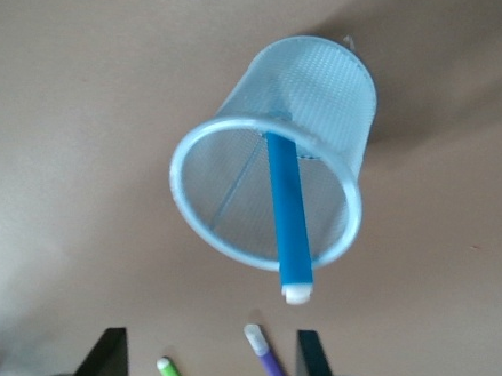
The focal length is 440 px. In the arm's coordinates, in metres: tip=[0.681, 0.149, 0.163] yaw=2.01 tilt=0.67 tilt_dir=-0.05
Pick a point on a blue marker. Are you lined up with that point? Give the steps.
Blue marker: pixel (288, 216)
Where the gripper would land if it went straight down: (273, 218)
Error right in the picture ≈ 0.008 m
Error up in the picture ≈ 0.003 m
Picture right, in the arm's axes = (cos(yaw), sin(yaw)) = (cos(2.01), sin(2.01)) = (-0.425, 0.905)
Picture up, in the arm's axes = (-sin(yaw), cos(yaw)) = (-0.905, -0.425)
Move = error right · picture right + error up · picture up = 0.008 · (-0.425, 0.905) + 0.003 · (-0.905, -0.425) = (-0.006, 0.006) m
Target = tip + move = (0.681, 0.149) + (-0.006, 0.006) = (0.675, 0.155) m
Length of the move = √((-0.006)² + 0.006²) = 0.008 m
Lined up (within 0.02 m)? 0.008 < 0.02, so yes
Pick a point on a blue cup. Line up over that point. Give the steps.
Blue cup: pixel (220, 160)
Where the gripper would land if it went straight down: (273, 218)
Error right in the picture ≈ -0.039 m
Error up in the picture ≈ 0.007 m
Picture right, in the arm's axes = (cos(yaw), sin(yaw)) = (cos(2.01), sin(2.01)) = (-0.425, 0.905)
Picture up, in the arm's axes = (-sin(yaw), cos(yaw)) = (-0.905, -0.425)
Move = error right · picture right + error up · picture up = -0.039 · (-0.425, 0.905) + 0.007 · (-0.905, -0.425) = (0.010, -0.038) m
Target = tip + move = (0.681, 0.149) + (0.010, -0.038) = (0.691, 0.111) m
Length of the move = √(0.010² + (-0.038)²) = 0.039 m
Lined up to begin with (within 0.02 m)? 0.039 ≥ 0.02, so no
